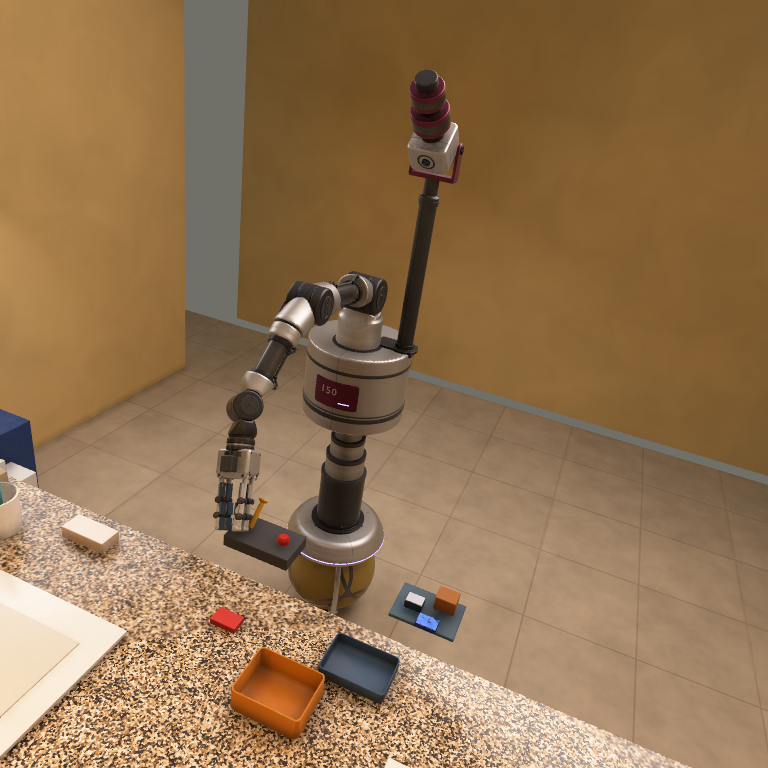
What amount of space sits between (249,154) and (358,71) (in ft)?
3.202

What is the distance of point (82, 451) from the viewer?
3.136 metres

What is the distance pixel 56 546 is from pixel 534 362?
334.1 cm

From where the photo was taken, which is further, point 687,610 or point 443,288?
point 443,288

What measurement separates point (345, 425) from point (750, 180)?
108.86 inches

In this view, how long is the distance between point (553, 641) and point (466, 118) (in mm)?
2904

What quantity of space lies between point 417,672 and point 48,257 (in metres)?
2.559

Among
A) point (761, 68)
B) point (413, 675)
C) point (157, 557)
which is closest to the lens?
point (413, 675)

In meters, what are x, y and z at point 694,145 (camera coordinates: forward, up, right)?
(3.374, 1.283, 1.670)

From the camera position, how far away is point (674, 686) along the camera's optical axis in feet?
7.747

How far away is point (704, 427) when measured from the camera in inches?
154.09

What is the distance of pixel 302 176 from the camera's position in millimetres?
4279

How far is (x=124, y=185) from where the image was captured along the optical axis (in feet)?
10.325

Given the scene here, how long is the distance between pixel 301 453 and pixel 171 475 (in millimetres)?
679

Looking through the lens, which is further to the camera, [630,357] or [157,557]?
[630,357]

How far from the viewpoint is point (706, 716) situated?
226.3 cm

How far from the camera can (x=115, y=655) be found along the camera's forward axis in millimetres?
1114

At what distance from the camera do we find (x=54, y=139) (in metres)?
2.699

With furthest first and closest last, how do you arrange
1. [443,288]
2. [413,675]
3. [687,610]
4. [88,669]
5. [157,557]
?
[443,288] → [687,610] → [157,557] → [413,675] → [88,669]

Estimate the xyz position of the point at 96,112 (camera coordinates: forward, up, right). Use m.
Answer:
(2.862, 1.239, -1.312)

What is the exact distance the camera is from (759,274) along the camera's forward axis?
3.489 m

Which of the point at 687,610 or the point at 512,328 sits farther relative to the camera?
the point at 512,328

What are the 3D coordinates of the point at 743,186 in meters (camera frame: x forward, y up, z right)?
(3.362, 1.058, 1.927)
